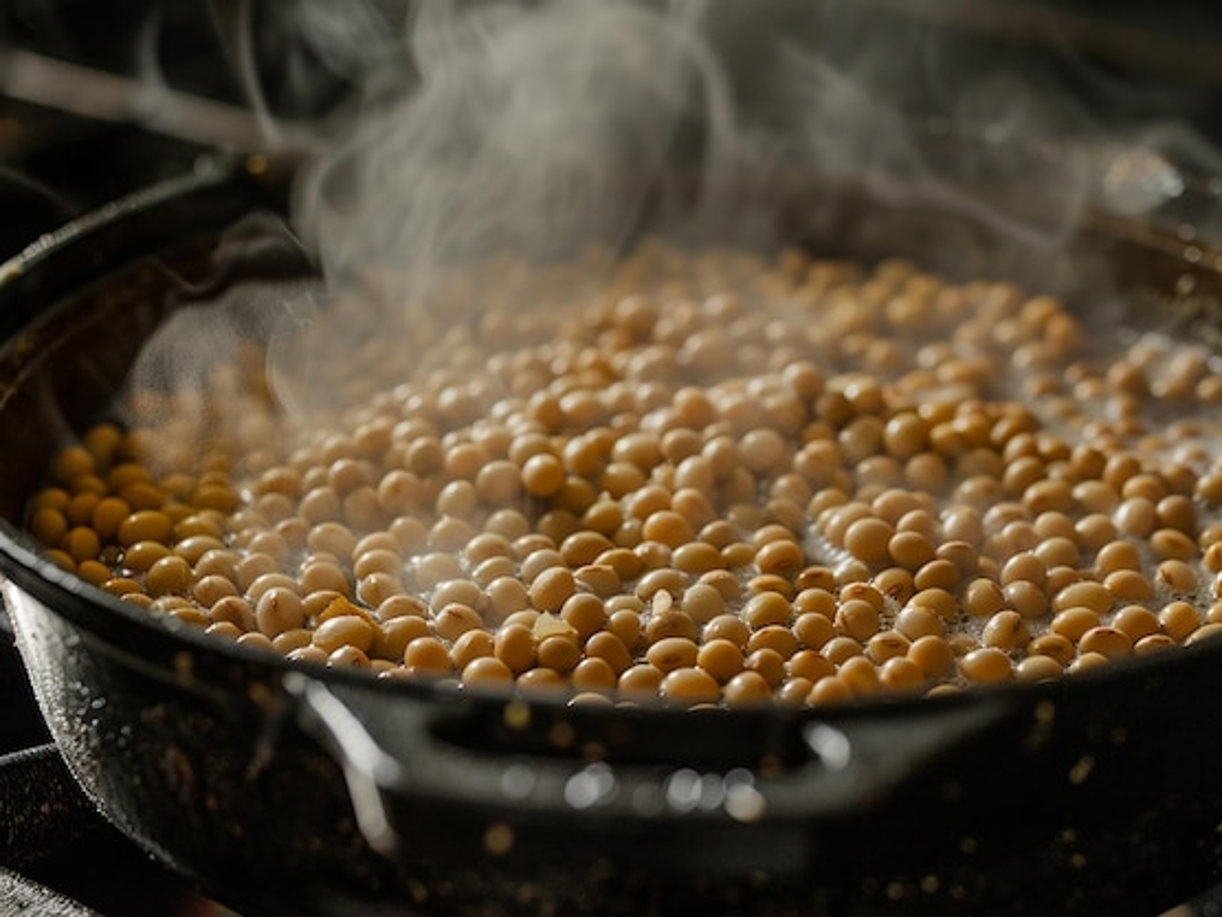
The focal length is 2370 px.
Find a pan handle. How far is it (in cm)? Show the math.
Pixel: (623, 792)
Edges: (346, 766), (1025, 713)
Apparent size = sqrt((1025 - 346)^2 + (766 - 713)^2) = 681 px
True size ≈ 10.0 cm
Depth = focal length * true size / apparent size = 2370 * 10.0 / 681 = 34.8 cm
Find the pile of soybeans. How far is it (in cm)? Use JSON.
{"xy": [711, 487], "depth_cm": 51.5}
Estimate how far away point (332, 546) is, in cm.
49.5
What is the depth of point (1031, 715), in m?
0.357
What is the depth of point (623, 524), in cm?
50.2
